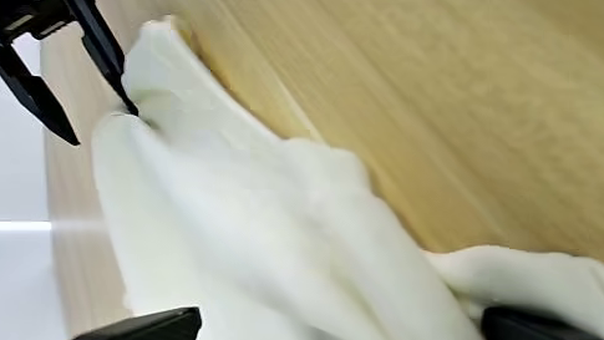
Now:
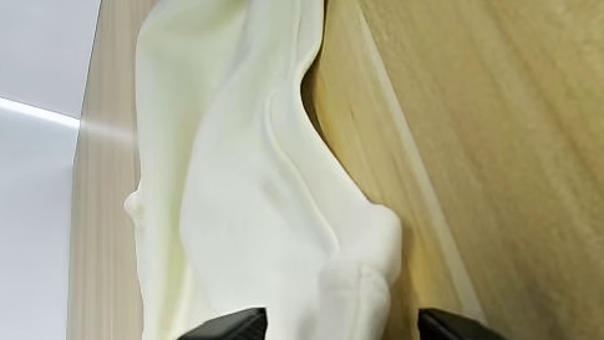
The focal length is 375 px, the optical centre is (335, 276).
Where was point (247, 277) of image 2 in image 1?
[236, 313]
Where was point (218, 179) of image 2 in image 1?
[189, 236]
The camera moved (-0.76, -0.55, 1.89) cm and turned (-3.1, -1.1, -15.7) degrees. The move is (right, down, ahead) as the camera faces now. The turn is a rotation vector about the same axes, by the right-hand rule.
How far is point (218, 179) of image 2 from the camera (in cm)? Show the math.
In image 1: (189, 236)
Lens distortion: small
Without the rotation = (189, 236) rotated by (3.1, 1.1, 15.7) degrees = (215, 179)
Parallax in x = 215 - 218 = -3 px, too small to triangulate
Estimated depth: about 17.4 cm
